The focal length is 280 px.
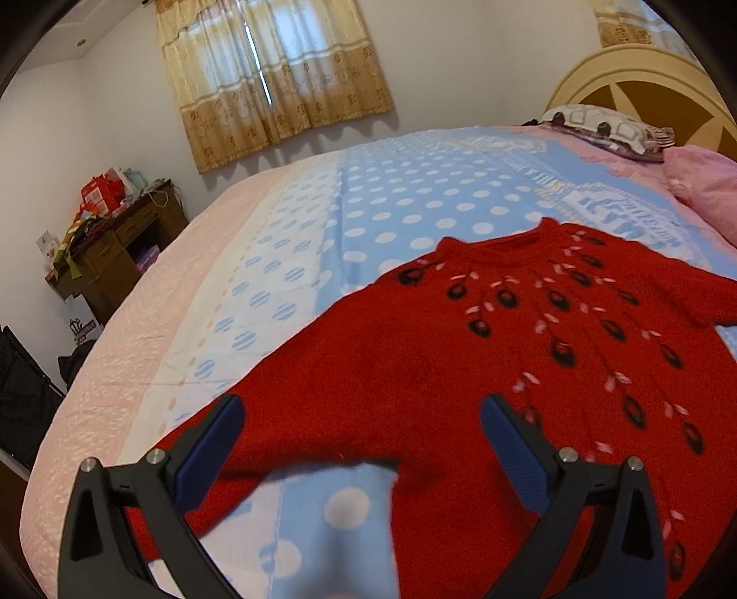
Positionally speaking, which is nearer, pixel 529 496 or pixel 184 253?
pixel 529 496

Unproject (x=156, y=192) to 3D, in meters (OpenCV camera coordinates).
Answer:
(-1.533, -0.922, 1.566)

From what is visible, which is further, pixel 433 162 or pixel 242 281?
pixel 433 162

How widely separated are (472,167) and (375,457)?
0.605m

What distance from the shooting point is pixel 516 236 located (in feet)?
0.964

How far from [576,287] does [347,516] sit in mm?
278

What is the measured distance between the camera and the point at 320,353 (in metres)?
0.241

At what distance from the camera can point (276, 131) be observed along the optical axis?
1.590m

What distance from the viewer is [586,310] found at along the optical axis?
0.193 meters

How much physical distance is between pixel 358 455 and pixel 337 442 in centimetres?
1.5

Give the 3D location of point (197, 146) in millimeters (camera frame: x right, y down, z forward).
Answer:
(-1216, -1260, 1572)

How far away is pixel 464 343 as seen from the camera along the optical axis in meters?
0.208

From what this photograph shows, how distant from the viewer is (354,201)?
0.514 meters

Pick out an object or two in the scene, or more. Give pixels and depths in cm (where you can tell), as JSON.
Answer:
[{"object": "wooden desk", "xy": [115, 258]}, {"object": "red sweater", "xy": [461, 369], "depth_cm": 19.1}, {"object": "bedspread", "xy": [415, 194], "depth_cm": 47.3}, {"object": "white bag", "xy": [85, 323]}]

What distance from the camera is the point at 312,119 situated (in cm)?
157.6

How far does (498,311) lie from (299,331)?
18.7 cm

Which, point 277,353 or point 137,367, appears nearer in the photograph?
point 277,353

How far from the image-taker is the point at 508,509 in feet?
0.363
